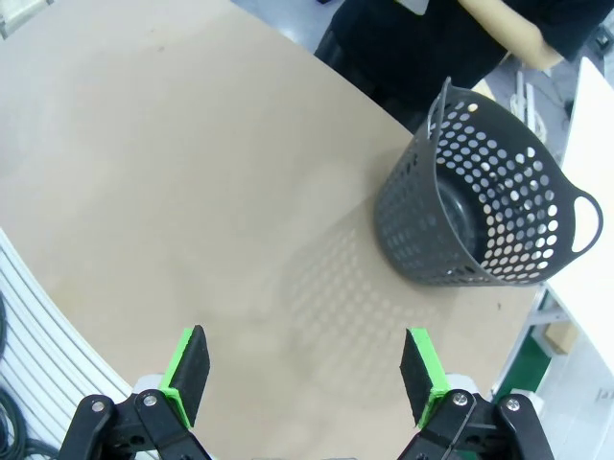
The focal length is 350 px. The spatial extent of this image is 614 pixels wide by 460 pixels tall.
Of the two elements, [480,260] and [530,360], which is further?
[530,360]

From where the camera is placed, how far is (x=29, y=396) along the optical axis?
1.444 ft

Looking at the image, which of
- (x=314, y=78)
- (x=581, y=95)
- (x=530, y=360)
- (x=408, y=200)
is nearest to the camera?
(x=408, y=200)

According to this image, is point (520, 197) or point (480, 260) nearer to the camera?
point (520, 197)

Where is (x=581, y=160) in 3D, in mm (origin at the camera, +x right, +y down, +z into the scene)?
(775, -224, 744)

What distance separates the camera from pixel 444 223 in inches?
12.62

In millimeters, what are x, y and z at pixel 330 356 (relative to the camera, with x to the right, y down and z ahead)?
(31, 159, 454)

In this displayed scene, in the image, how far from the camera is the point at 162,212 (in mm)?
451

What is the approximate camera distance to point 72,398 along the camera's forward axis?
18.31 inches

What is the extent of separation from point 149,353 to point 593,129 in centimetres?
132.1

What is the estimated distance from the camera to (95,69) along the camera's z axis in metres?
0.48

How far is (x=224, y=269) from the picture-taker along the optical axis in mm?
452

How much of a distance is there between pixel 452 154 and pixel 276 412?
45.2 cm

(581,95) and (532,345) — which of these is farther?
(532,345)

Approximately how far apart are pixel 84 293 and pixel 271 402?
0.29 metres

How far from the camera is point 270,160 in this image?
0.51 meters

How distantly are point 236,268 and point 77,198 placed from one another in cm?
26.1

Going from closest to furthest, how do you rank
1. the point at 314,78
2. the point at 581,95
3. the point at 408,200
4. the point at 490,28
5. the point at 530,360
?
1. the point at 408,200
2. the point at 490,28
3. the point at 314,78
4. the point at 581,95
5. the point at 530,360

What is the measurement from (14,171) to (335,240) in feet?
1.74

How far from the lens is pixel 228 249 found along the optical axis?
0.46 m

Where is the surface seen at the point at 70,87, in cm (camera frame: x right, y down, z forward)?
(-41.3, -26.4, 46.1)

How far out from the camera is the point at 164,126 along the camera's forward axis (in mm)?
483

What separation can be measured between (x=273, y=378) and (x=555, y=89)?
2986 mm
